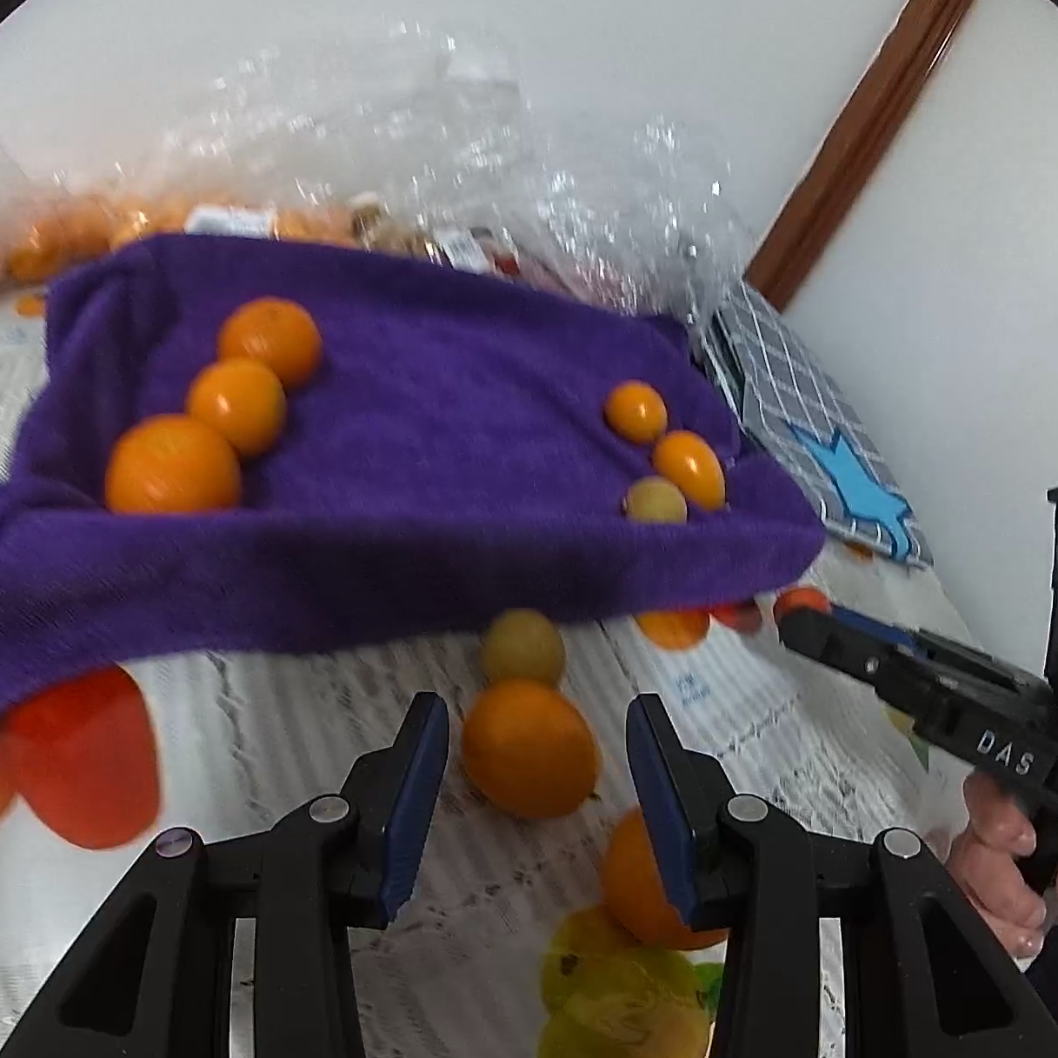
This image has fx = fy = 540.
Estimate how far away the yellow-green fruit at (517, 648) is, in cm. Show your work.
Actual span ≈ 2.4 cm
Edges: (480, 648), (564, 649)
Span in the image = √((564 - 480)² + (649 - 648)²) = 84 px
Depth = focal length · actual span / span in the image = 540 · 2.4 / 84 = 15.4 cm
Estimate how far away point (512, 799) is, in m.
0.115
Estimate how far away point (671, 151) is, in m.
0.266
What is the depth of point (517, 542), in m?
0.145
